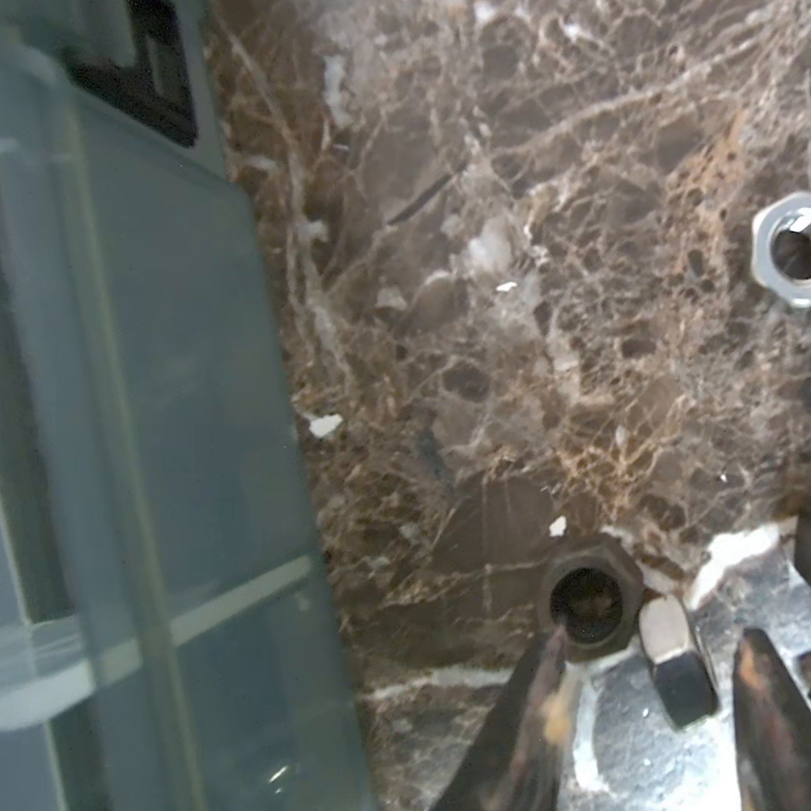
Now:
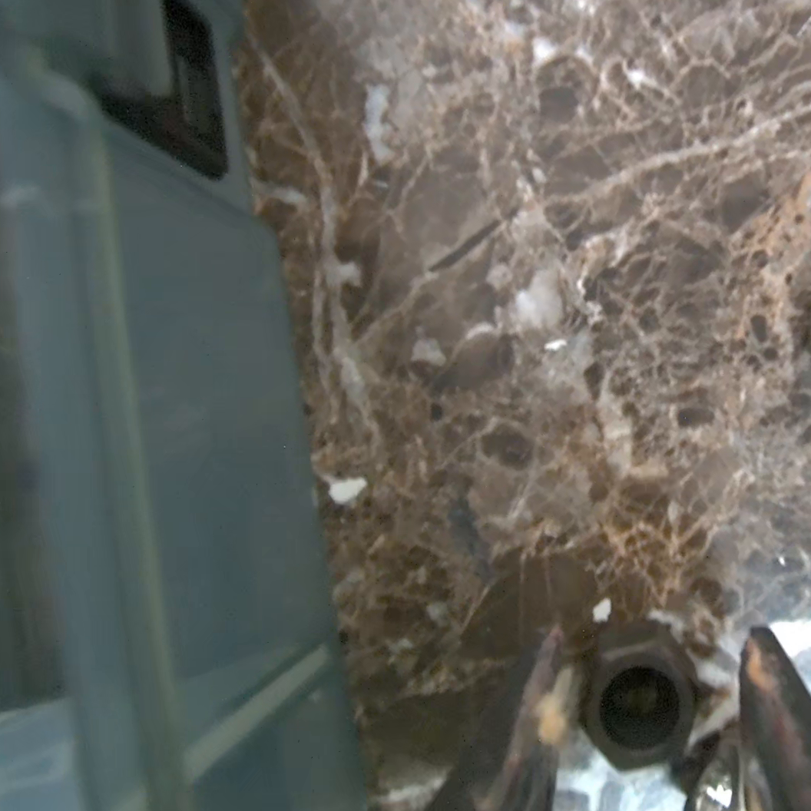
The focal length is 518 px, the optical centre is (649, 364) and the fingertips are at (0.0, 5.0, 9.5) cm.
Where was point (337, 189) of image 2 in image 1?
[303, 154]
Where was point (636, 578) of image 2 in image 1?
[588, 497]
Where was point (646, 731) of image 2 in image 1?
[597, 628]
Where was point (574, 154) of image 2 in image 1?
[517, 108]
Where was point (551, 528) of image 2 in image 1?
[509, 454]
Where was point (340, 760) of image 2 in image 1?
[329, 663]
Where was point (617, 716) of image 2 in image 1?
[573, 619]
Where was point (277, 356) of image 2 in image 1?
[256, 309]
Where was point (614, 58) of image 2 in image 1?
[551, 15]
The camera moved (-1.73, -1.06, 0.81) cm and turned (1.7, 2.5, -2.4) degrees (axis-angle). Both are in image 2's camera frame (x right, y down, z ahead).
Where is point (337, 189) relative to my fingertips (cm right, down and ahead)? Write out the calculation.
Same point in image 1: (303, 154)
Lens distortion: small
With the camera's turn undone = (303, 154) rotated by (-1.7, -2.5, 2.4) degrees = (283, 151)
Disparity in x = 283 − 337 = -54 px
Pixels from centre = 283 − 649 = -366 px
Depth = (focal length × move right − pixels from centre × move ahead) / disparity = (518 × (-1.73) − (-366) × 0.81) / (-54) = (-896.14 − (-296.46)) / (-54) = -599.68 / (-54) = 11.1 cm
Right of the camera ≈ -6.7 cm
Down from the camera ≈ -3.5 cm
Offset = (right, down, depth) − fingertips = (-6.7, -3.5, 11.1) − (0.0, 5.0, 9.5) = (-6.7, -8.5, 1.6) cm
Between the fingers? no
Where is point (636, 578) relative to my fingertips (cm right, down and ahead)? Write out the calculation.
Same point in image 1: (588, 497)
Lens distortion: small
With the camera's turn undone = (588, 497) rotated by (-1.7, -2.5, 2.4) degrees = (558, 511)
Disparity in x = 558 − 636 = -78 px
Pixels from centre = 558 − 649 = -91 px
Depth = (focal length × move right − pixels from centre × move ahead) / disparity = (518 × (-1.73) − (-91) × 0.81) / (-78) = (-896.14 − (-73.71)) / (-78) = -822.43 / (-78) = 10.5 cm
Right of the camera ≈ -0.3 cm
Down from the camera ≈ 4.1 cm
Offset = (right, down, depth) − fingertips = (-0.3, 4.1, 10.5) − (0.0, 5.0, 9.5) = (-0.3, -0.9, 1.0) cm
Between the fingers? maybe
